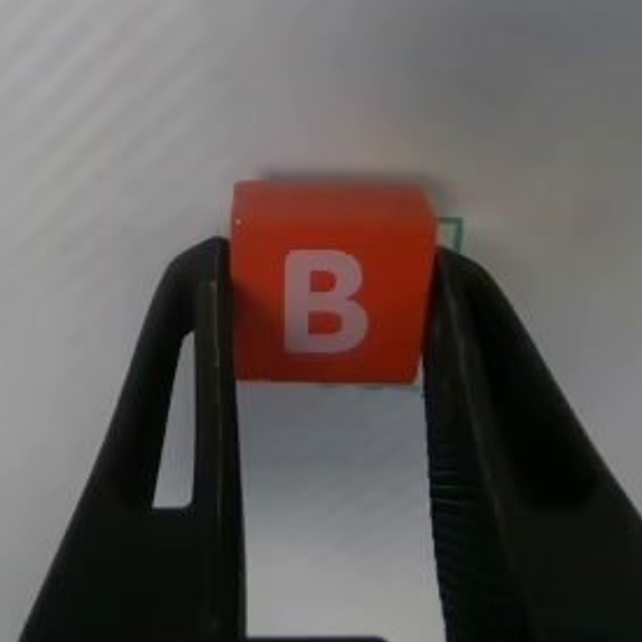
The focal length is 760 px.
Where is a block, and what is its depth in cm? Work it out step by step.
Position in the image: (330, 241)
Opposite edges: (233, 280), (429, 284)
Span in the image = sqrt((429 - 233)^2 + (284 - 280)^2) = 196 px
Physical span ≈ 3.0 cm
Distance = focal length * physical span / span in the image = 760 * 3.0 / 196 = 11.6 cm
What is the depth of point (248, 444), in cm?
15.7
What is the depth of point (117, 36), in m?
0.12
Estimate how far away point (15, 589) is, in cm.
17.7
